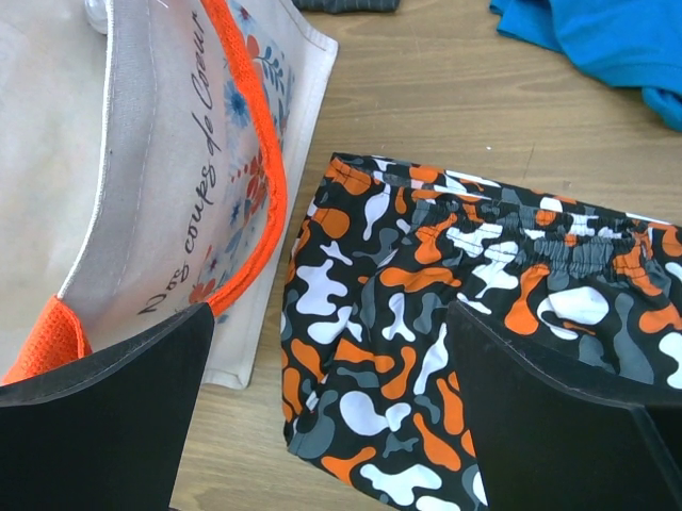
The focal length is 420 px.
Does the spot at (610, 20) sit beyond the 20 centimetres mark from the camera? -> Yes.
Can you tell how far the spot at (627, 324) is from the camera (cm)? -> 27.0 centimetres.
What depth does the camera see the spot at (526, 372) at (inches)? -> 3.4 inches.
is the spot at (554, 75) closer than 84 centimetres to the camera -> Yes.
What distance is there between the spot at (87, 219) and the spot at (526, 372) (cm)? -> 36.4 centimetres.
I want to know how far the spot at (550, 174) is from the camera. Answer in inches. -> 13.1 inches.
